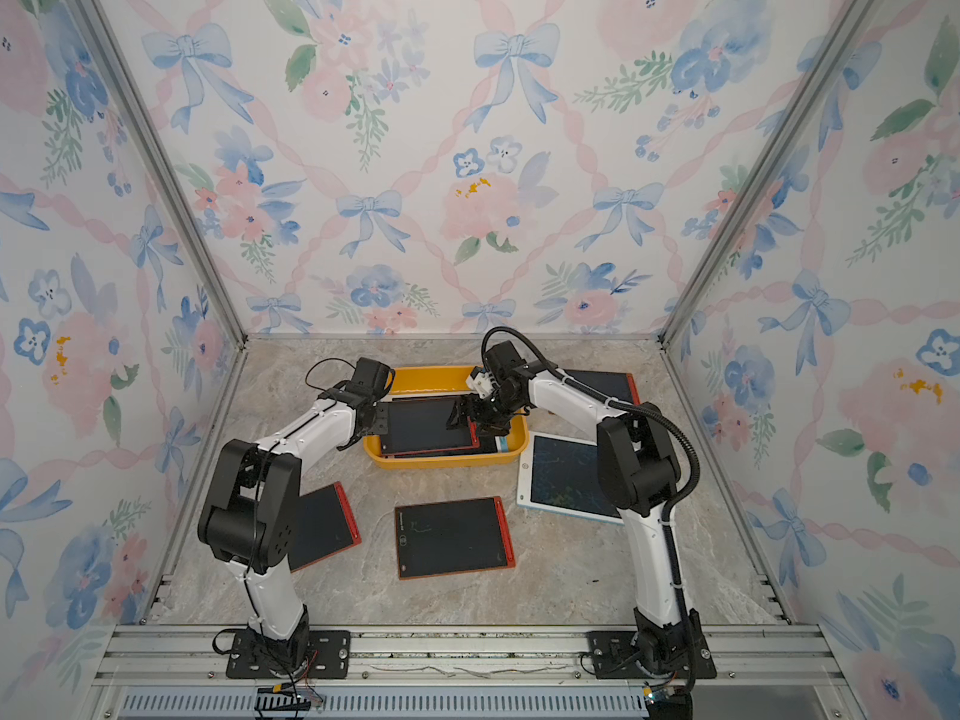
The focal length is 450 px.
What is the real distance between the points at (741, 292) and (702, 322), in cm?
14.7
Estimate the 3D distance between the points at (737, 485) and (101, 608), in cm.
126.8
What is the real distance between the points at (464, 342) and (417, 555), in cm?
58.4
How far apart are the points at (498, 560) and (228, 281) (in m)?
0.910
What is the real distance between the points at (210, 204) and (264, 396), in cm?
44.7
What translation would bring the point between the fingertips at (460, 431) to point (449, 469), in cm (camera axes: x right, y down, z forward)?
-2.6, 8.2, -2.0
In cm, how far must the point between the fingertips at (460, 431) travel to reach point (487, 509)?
17.8
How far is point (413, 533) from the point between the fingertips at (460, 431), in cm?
24.2
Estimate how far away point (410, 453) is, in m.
0.978
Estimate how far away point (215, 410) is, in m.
1.135
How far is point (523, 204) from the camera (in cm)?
97.6
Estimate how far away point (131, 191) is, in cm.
82.8
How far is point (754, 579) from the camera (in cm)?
84.0
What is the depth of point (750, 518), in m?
0.955
